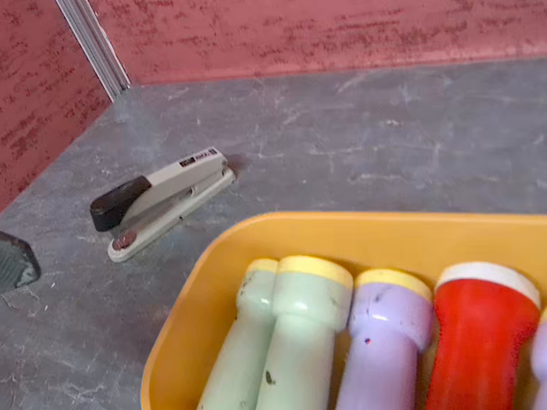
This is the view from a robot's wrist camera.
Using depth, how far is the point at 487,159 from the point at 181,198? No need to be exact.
The straight-line distance between the point at 487,159 and the point at 181,198 is 27 centimetres.
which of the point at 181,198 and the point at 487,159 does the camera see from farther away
Of the two, the point at 181,198 and the point at 487,159, the farther is the point at 181,198.
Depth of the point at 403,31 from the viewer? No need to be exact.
The point at 403,31 sits 55 centimetres from the camera.
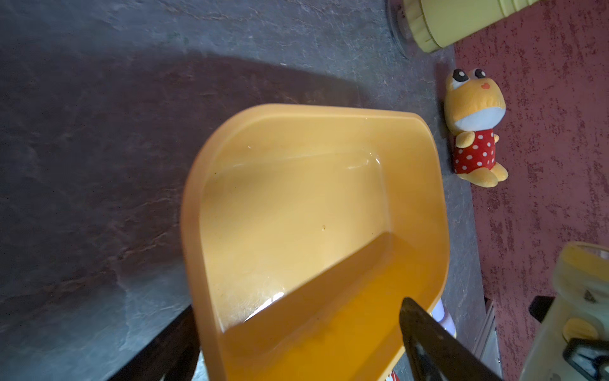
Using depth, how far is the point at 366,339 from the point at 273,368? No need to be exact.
The straight-line distance between the point at 366,339 and the point at 273,368 is 7 centimetres.
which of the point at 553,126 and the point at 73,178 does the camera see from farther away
Of the two, the point at 553,126 and the point at 73,178, the farther is the point at 553,126.
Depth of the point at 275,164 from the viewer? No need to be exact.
The point at 275,164 sits 17 centimetres from the camera.
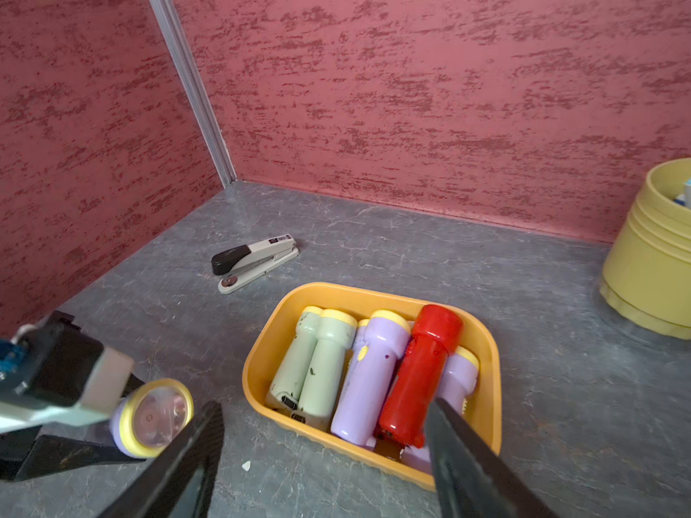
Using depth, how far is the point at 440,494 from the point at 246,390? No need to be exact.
The straight-line distance between the point at 440,494 and the point at 246,390 is 24 centimetres.
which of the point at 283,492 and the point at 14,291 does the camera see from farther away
Of the two, the point at 283,492 and the point at 14,291, the farther is the point at 14,291.
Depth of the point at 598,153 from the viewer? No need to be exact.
The point at 598,153 sits 43 centimetres from the camera.
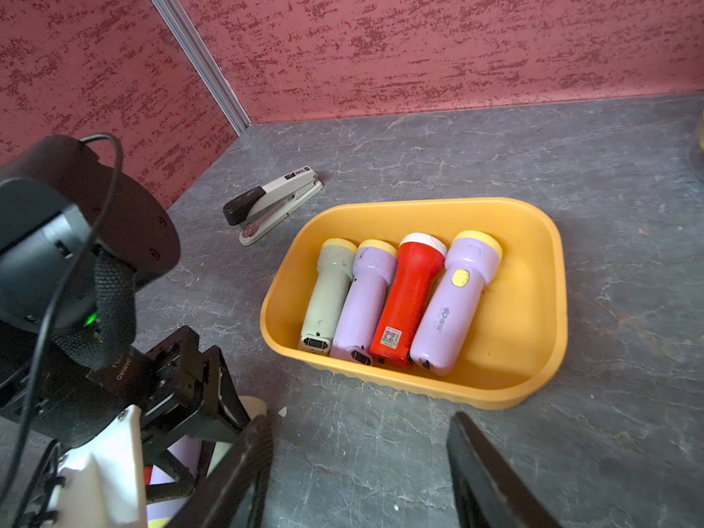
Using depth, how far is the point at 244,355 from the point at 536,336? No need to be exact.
The straight-line distance between the point at 244,355 and the point at 536,336 is 30 centimetres.
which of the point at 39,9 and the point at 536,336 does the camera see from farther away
Of the two, the point at 39,9 and the point at 536,336, the farther is the point at 39,9.
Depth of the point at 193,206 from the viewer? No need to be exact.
The point at 193,206 sits 62 centimetres from the camera.
